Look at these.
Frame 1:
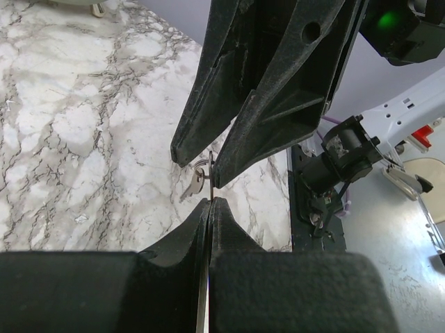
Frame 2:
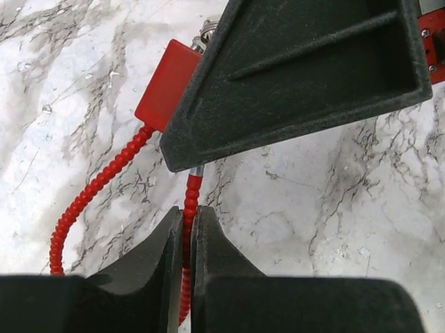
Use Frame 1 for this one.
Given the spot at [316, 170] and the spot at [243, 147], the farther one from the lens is the spot at [316, 170].
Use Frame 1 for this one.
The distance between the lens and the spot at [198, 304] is seven centimetres.
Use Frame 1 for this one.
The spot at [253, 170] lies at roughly forty-six centimetres from the camera.
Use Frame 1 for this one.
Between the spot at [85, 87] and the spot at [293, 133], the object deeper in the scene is the spot at [85, 87].
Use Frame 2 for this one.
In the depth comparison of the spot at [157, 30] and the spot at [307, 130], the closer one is the spot at [307, 130].
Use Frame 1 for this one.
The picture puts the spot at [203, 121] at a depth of fourteen centimetres.
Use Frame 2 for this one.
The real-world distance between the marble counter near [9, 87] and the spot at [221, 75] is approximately twenty-three centimetres.
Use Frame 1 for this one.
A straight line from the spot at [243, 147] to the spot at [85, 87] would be thirty-one centimetres long.
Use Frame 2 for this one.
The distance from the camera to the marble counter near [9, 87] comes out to twenty-six centimetres.
